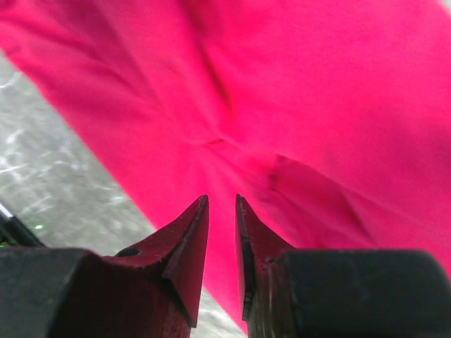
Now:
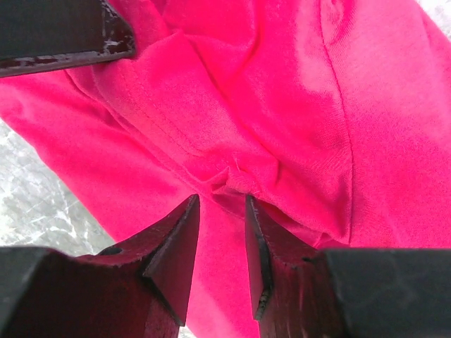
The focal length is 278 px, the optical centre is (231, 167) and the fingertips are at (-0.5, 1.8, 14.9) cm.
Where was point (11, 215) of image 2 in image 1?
[24, 151]
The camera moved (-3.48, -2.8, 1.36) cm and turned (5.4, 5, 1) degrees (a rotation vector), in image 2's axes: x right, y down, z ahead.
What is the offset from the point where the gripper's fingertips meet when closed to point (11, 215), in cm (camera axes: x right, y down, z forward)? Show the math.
Same point in image 1: (24, 151)
Lens distortion: small
With the camera's turn undone = (24, 151) rotated by (-5.4, -5, -1) degrees = (-16, 181)
Shift in y = 181 - 215 = -34 px
Pixels from centre = 181 - 167 = 14 px
Depth = (focal length × move down - pixels from centre × move ahead) / shift = (278 × (-2.8) - 14 × 1.36) / (-34) = (-778.4 - 19.04) / (-34) = -797.44 / (-34) = 23.5 cm
Right of the camera ≈ -18.9 cm
Down from the camera ≈ 4.1 cm
From the fingertips = (right, down, depth) - fingertips = (-18.9, 4.1, 23.5) - (-0.5, 1.8, 14.9) = (-18.4, 2.3, 8.6) cm
Would closing now pinch that exact spot? no
